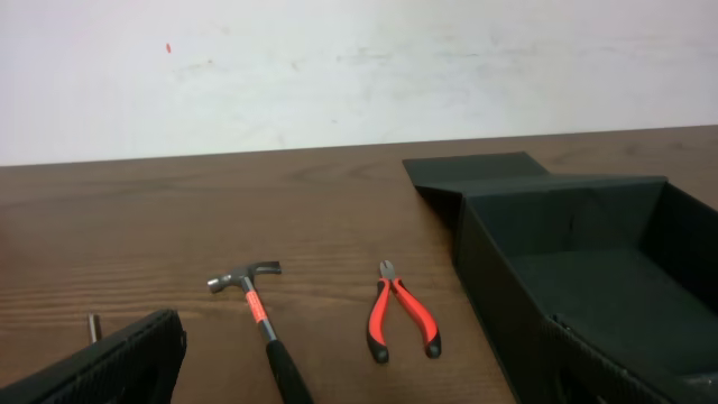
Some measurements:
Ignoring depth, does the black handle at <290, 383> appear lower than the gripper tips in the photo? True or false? True.
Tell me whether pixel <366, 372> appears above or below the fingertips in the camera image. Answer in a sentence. In the camera image, pixel <366, 372> is below the fingertips.
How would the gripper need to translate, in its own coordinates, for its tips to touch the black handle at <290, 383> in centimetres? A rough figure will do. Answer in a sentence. Expressed in the hand's own frame, the displacement to the black handle at <290, 383> is 5 cm left, 15 cm down and 10 cm forward.
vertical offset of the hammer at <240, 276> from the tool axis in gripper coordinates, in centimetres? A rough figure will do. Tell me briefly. Go 14 cm down.
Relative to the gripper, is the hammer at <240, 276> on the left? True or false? true
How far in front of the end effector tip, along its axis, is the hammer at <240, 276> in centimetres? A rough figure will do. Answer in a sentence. Depth-wise, along the approach, the hammer at <240, 276> lies in front of the fingers by 21 cm.
